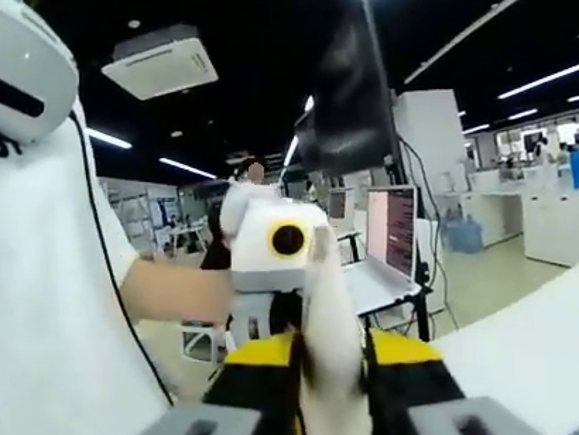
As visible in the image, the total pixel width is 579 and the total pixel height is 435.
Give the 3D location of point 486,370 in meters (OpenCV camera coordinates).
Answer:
(0.368, 0.311, 0.426)

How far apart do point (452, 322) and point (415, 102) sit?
382.8cm

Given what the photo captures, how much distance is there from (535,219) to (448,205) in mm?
1741

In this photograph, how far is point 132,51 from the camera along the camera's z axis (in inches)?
81.19

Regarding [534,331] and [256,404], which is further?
[534,331]

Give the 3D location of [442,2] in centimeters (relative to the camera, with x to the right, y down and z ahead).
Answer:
(142.7, -213.9, 204.9)

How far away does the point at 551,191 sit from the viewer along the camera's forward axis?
1979mm

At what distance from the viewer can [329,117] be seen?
87.3 cm

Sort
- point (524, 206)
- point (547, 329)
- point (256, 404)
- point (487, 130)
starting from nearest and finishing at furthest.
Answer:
point (256, 404) < point (547, 329) < point (524, 206) < point (487, 130)

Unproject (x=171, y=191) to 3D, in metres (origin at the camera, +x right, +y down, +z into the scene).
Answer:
(-2.532, -0.523, 5.960)

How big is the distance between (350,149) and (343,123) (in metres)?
0.079

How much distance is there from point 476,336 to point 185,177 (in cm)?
612.5

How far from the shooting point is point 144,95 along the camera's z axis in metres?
2.895

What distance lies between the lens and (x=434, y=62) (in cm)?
349.5

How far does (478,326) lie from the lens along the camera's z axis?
0.591m

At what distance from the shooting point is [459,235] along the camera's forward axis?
329.3 cm

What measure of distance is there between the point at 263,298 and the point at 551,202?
295.7 cm

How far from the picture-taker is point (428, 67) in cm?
362.0

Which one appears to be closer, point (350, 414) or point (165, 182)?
point (350, 414)

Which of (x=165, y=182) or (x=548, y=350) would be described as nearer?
(x=548, y=350)

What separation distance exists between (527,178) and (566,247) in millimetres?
907

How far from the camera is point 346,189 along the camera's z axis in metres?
1.624

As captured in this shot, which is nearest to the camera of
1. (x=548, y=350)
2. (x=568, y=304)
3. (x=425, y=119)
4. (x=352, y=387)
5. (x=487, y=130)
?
(x=352, y=387)
